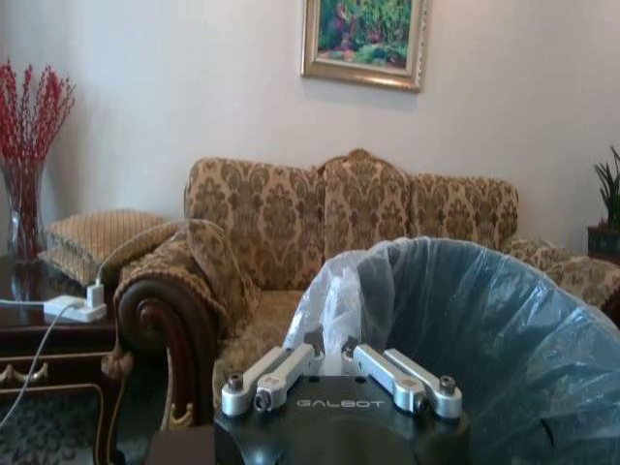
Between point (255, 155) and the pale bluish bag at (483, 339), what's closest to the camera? the pale bluish bag at (483, 339)
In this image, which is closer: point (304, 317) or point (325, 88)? point (304, 317)
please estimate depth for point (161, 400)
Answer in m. ~1.54 metres
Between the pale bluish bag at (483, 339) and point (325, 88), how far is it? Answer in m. ~1.93 metres
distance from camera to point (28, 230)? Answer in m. ~1.58 metres
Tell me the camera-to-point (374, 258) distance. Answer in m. ~0.26 metres
